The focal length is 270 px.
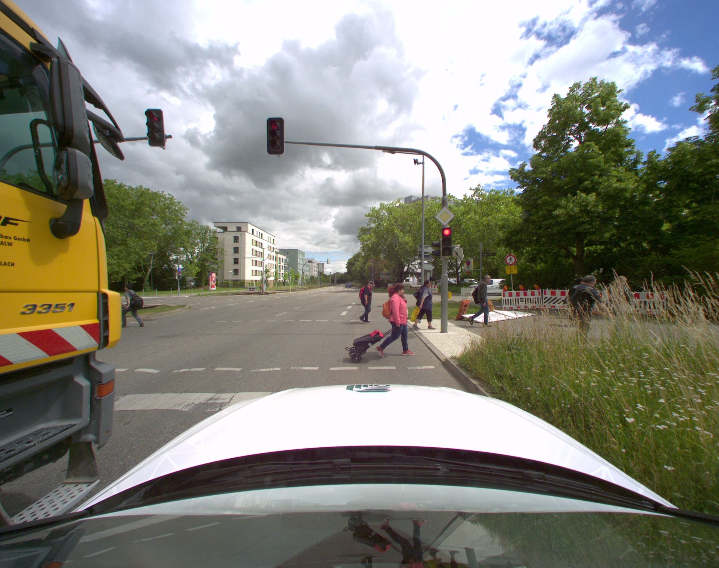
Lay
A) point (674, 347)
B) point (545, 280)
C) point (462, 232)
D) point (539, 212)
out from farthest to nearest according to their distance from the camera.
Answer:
point (462, 232), point (545, 280), point (539, 212), point (674, 347)

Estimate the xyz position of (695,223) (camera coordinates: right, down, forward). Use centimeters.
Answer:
(1316, -230, 1069)

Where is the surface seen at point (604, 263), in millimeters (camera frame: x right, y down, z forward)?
(14233, -1132, 15992)

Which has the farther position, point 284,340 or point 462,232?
point 462,232

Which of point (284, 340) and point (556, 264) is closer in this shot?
point (284, 340)

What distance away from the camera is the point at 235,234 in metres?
71.5

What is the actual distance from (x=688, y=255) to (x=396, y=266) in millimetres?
36874

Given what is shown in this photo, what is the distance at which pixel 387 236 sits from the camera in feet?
143

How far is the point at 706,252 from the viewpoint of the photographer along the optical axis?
10186 millimetres

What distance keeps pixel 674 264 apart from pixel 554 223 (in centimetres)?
573

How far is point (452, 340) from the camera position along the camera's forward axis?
677 centimetres

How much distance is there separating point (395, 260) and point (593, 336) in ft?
135

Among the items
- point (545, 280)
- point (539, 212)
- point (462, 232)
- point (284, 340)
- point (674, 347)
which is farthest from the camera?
point (462, 232)

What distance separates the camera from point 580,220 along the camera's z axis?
12.3m

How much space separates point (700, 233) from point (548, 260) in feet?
24.9

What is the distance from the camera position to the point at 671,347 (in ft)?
10.8

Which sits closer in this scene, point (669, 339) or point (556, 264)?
point (669, 339)

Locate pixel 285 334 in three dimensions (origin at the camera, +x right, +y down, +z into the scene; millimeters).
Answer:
(-2399, 1548, 8128)

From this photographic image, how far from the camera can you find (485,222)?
30.7 m

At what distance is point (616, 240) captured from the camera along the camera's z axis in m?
15.4

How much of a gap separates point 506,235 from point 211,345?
51.8ft

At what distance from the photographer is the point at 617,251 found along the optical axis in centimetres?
1485

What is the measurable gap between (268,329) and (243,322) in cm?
218
